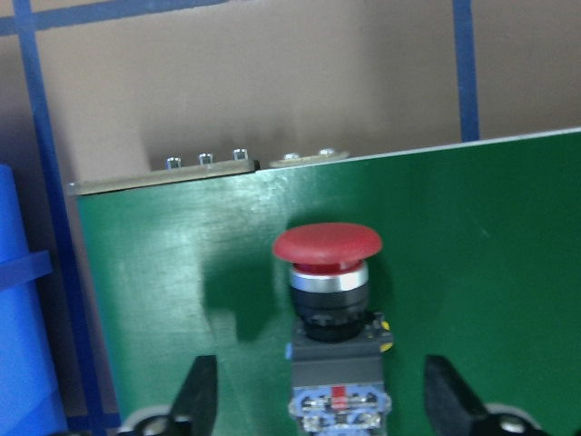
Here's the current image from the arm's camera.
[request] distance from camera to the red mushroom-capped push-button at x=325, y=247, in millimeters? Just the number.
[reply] 156
